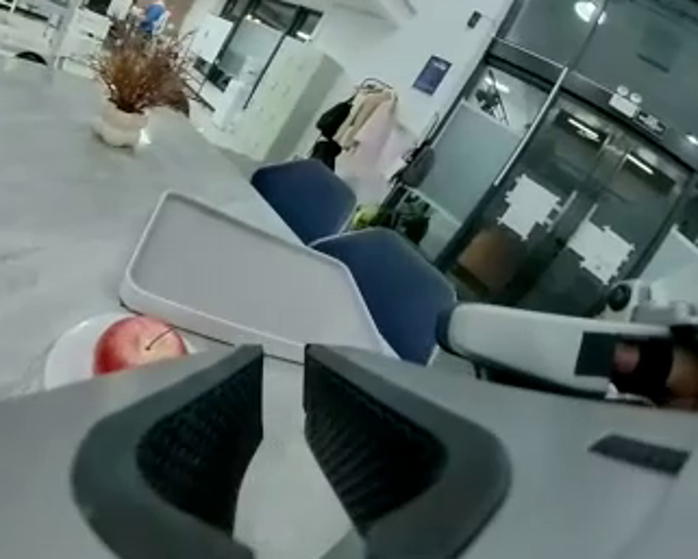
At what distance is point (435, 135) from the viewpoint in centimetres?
361.0

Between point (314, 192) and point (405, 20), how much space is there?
373.5cm

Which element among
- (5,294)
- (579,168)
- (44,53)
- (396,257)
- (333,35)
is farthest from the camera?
(333,35)

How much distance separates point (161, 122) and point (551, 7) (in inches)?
172.37

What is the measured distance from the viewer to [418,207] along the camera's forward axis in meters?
3.86

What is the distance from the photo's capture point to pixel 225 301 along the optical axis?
16.60 inches

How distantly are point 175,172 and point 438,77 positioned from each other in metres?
3.60

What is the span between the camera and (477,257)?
360.2cm

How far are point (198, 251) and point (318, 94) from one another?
4074 millimetres

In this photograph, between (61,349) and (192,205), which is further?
(192,205)

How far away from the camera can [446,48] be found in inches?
123.39

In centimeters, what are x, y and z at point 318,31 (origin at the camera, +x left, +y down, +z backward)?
(32.4, -357.4, -389.3)

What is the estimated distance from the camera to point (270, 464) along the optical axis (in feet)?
1.02

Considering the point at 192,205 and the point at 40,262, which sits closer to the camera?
the point at 40,262

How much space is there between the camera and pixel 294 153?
4248 mm

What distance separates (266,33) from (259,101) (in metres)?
1.83

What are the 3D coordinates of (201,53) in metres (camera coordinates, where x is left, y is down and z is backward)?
(2.599, -4.022, -4.567)

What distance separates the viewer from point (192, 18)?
4.51 metres

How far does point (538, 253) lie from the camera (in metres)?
3.28

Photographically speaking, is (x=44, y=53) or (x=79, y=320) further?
(x=44, y=53)

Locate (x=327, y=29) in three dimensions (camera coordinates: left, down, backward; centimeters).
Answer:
(18.7, -353.7, -382.2)

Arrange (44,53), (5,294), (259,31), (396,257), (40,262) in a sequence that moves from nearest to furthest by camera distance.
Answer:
(5,294)
(40,262)
(396,257)
(44,53)
(259,31)

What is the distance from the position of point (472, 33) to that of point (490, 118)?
0.98m
